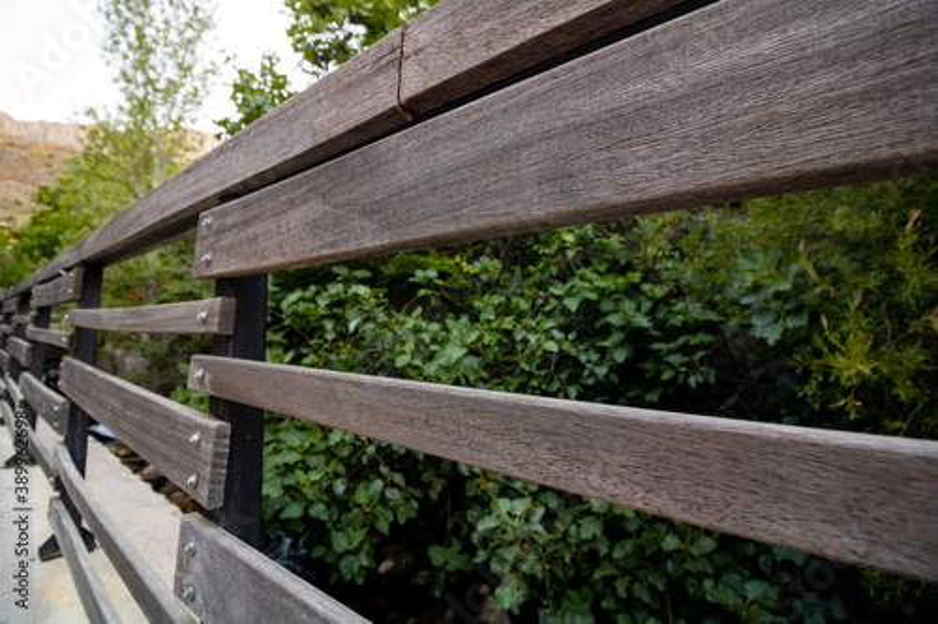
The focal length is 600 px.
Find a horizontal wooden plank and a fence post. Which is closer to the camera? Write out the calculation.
Horizontal wooden plank: pixel (162, 317), depth ≈ 163.6 cm
Fence post: pixel (77, 415), depth ≈ 241.0 cm
Compare the depths: 163.6 < 241.0
Closer: horizontal wooden plank
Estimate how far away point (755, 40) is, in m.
0.727
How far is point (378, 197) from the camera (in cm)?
103.6
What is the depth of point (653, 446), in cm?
75.1
